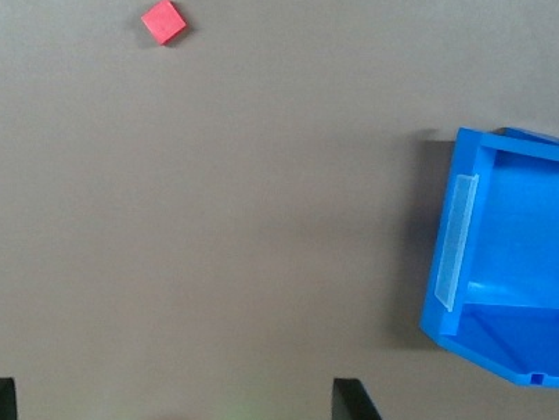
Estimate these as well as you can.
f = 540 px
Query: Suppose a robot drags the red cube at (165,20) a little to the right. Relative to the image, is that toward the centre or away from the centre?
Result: toward the centre
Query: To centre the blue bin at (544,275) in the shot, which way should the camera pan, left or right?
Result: right
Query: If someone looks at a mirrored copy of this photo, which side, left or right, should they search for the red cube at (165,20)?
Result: right
